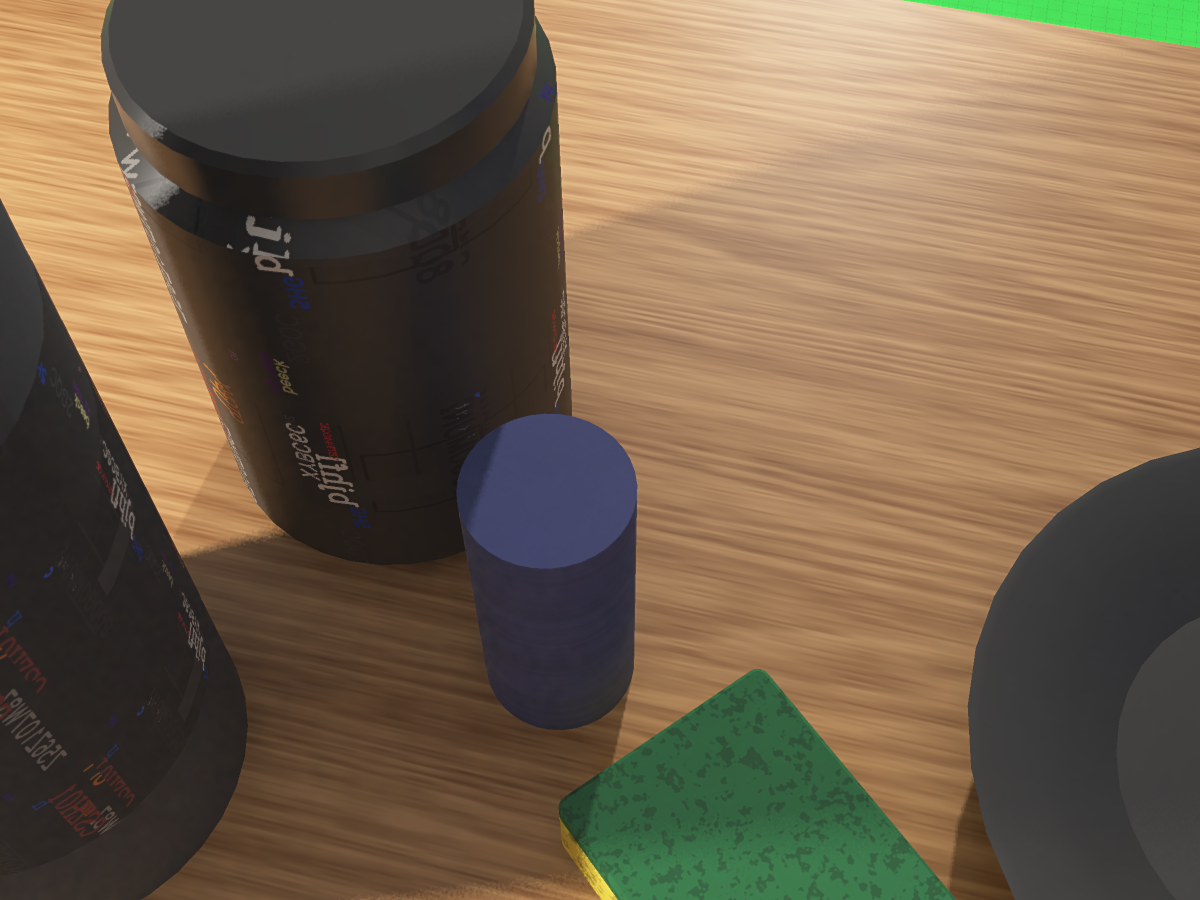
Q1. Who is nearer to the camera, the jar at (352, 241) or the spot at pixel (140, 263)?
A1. Pretty sure it's the jar at (352, 241).

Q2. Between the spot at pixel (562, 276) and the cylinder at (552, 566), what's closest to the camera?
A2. The cylinder at (552, 566) is nearer.

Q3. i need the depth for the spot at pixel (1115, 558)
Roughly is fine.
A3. It's roughly 0.38m from the lens.

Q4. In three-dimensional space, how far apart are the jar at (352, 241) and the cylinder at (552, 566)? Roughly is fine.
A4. Straight line: 0.07m.

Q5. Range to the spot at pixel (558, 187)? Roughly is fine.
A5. It's 0.33m away.

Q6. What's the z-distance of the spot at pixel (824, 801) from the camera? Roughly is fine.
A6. Close to 0.33m.

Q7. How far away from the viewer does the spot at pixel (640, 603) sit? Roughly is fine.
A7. I'd say 0.38m.

